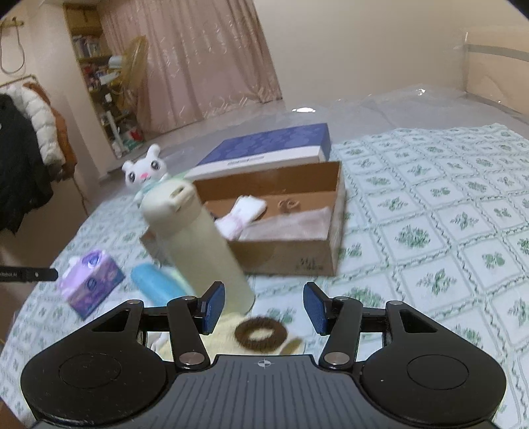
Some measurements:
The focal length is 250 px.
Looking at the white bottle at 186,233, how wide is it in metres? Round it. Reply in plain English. About 0.06 metres, judging by the image.
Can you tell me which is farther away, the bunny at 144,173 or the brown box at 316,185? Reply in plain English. The bunny.
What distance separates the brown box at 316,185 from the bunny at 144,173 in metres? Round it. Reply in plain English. Best guess: 0.45 metres.
